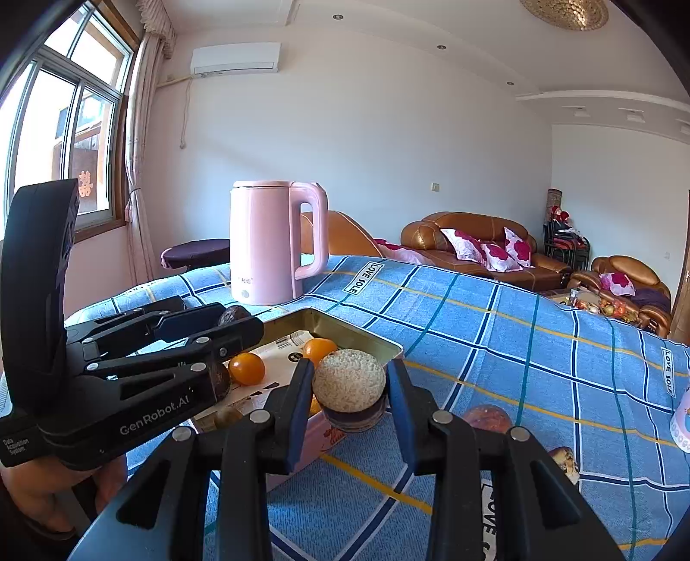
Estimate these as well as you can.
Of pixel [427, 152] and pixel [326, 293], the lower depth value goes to pixel [326, 293].
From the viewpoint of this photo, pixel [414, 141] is 2.3 m away.
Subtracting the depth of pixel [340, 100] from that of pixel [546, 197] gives 1.2 m.
